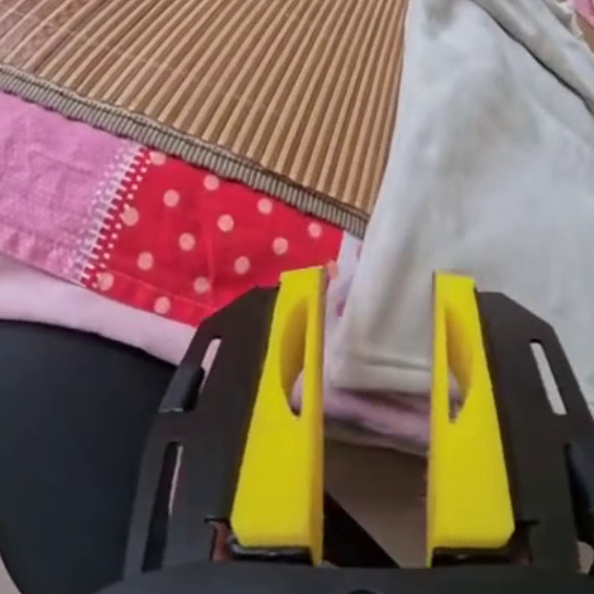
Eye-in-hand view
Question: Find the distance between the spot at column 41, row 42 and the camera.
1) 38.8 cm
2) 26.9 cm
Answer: 2

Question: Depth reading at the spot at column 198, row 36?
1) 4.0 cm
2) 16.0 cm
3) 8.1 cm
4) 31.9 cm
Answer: 4

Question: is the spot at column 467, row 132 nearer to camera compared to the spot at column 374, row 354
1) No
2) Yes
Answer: 1

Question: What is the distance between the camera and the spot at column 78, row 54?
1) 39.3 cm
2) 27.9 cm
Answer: 2

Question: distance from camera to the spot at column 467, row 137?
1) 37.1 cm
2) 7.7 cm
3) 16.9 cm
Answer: 1

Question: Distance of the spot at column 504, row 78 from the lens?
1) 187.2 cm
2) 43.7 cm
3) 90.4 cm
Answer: 2

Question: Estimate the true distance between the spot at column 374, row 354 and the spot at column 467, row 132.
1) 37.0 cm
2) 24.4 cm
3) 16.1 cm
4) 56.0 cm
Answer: 2

